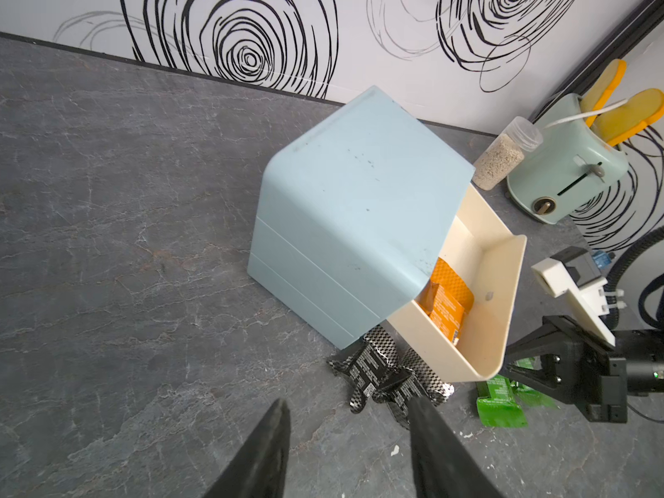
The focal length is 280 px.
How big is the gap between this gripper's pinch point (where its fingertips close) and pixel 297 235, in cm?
13.6

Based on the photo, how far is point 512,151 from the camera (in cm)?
50.0

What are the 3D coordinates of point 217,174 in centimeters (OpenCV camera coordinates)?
(-14.6, -9.0, 37.1)

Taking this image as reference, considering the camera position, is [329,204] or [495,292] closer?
[329,204]

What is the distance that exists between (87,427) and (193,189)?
0.765 feet

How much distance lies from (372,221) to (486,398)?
0.920 feet

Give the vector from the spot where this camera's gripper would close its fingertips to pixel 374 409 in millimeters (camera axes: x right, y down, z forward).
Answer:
(40, 109, 199)

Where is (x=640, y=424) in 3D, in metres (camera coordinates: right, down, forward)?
(0.489, 0.259, 0.406)

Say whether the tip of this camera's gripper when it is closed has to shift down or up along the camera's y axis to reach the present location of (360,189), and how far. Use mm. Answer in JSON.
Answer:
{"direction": "up", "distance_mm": 91}

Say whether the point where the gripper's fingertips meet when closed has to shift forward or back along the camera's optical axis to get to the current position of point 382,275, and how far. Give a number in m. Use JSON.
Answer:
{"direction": "forward", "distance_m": 0.094}

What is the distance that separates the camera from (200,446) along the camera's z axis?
238 mm

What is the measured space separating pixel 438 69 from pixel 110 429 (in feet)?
2.39

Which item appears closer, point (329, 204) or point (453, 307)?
point (329, 204)

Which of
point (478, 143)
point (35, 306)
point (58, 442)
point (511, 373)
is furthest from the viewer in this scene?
point (478, 143)

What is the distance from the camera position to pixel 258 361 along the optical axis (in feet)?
0.93

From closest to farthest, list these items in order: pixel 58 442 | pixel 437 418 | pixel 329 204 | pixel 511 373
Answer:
pixel 437 418, pixel 329 204, pixel 58 442, pixel 511 373

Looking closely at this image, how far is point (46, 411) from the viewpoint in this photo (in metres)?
0.22

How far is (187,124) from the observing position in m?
0.39

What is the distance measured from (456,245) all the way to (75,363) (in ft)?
1.18

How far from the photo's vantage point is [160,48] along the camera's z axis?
442 millimetres

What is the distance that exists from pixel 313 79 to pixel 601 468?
72.4 centimetres

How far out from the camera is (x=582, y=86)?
653 mm

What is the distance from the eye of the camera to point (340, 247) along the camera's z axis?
19.4cm

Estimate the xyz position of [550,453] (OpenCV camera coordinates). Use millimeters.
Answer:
(279, 244, 335)

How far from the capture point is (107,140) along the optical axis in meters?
0.34
